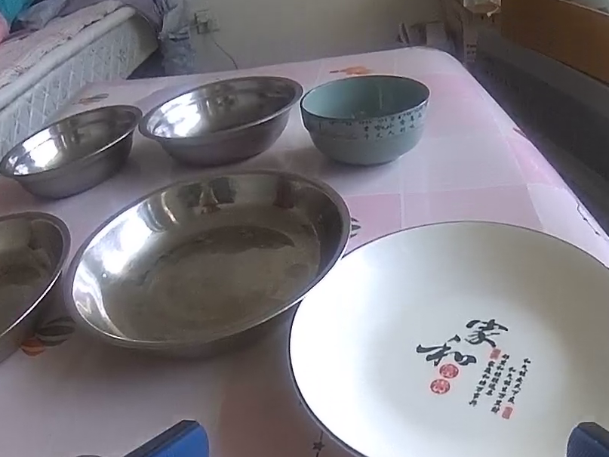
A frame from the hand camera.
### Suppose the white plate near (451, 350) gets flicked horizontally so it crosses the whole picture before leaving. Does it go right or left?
left

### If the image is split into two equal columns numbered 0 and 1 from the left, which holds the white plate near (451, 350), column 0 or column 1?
column 1

